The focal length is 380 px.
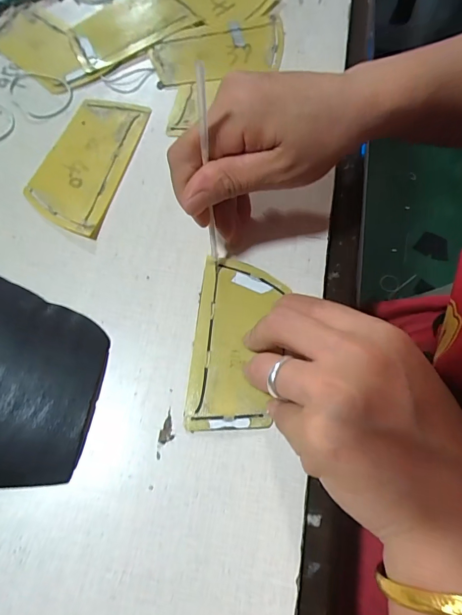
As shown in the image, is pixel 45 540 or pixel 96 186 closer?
pixel 45 540

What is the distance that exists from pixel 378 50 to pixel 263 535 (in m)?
1.54

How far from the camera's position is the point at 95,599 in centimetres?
20.1

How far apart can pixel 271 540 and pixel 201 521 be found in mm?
40

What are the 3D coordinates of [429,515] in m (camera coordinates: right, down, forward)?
(0.078, 0.082, 0.152)

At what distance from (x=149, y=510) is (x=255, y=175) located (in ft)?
0.65

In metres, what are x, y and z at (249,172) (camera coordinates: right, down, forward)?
(0.010, -0.075, 0.213)

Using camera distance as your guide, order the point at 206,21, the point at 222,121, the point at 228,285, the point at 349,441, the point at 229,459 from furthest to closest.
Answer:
1. the point at 206,21
2. the point at 228,285
3. the point at 229,459
4. the point at 222,121
5. the point at 349,441

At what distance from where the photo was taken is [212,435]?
0.761 feet

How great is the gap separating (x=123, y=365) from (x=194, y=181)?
12.2 centimetres

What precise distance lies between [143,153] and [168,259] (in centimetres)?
9.4

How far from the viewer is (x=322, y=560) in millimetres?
215

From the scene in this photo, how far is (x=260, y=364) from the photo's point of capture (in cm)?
19.3

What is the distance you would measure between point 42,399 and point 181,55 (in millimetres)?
297

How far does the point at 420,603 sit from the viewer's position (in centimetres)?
14.7

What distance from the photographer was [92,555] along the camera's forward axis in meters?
0.21

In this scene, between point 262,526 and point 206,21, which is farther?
point 206,21

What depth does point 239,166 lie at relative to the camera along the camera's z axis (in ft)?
0.69

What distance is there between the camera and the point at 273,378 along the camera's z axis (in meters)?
0.19

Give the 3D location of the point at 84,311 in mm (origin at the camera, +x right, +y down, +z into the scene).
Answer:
(-98, 2, 257)

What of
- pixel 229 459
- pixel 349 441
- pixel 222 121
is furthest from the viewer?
pixel 229 459

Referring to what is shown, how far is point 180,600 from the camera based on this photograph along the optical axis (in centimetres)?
20.2

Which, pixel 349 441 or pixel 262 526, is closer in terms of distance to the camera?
pixel 349 441
